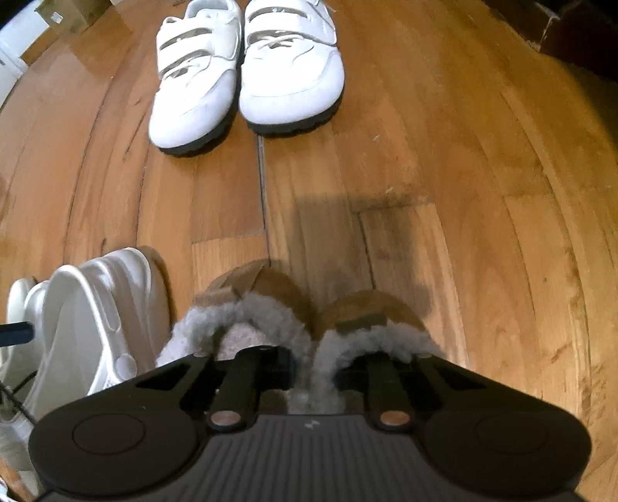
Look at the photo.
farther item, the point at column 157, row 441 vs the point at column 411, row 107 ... the point at column 411, row 107
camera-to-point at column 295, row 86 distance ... 8.0 in
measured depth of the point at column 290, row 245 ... 8.7 in
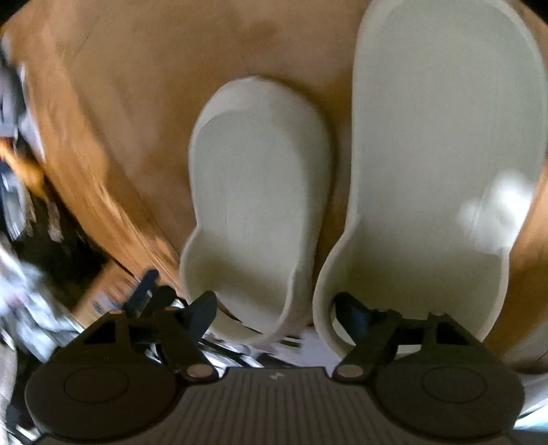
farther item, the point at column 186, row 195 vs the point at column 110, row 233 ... the point at column 110, row 233
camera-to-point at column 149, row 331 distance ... 3.1 in
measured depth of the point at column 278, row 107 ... 4.5 in
